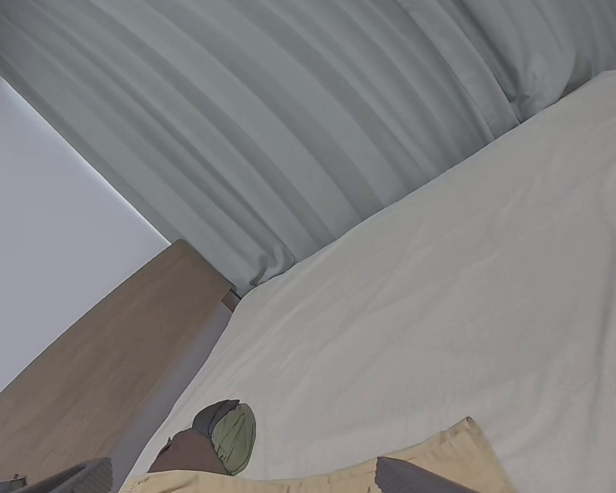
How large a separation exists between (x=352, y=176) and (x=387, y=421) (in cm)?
100.4

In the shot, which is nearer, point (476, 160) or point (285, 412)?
point (285, 412)

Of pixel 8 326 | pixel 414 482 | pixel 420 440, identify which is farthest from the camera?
pixel 8 326

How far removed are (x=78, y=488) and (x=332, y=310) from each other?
71.9 cm

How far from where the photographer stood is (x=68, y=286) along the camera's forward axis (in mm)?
910

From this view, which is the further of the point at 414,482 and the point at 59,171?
the point at 59,171

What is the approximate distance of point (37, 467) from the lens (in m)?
0.429

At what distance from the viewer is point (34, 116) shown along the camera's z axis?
3.913 ft

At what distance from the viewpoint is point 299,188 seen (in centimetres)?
125.9

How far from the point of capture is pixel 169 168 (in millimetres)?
1291

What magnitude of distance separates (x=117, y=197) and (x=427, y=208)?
57.52 inches

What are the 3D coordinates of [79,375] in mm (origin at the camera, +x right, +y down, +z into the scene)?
(-766, 406, 708)

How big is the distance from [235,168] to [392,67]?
746 mm

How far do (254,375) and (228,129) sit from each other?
1007 mm

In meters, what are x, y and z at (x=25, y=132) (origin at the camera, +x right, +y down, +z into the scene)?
(-1.451, -0.736, 1.096)

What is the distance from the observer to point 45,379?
61.4 centimetres

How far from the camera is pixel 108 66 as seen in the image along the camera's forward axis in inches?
43.18

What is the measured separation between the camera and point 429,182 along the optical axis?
3.751 ft

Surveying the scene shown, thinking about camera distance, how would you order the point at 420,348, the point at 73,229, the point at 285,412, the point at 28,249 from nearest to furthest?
the point at 420,348, the point at 285,412, the point at 28,249, the point at 73,229

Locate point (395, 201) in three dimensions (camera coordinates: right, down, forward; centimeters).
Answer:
(35.9, -18.7, 121.2)

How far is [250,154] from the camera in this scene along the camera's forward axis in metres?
1.252

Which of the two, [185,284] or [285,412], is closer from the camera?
[285,412]

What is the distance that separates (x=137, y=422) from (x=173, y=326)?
0.450 metres
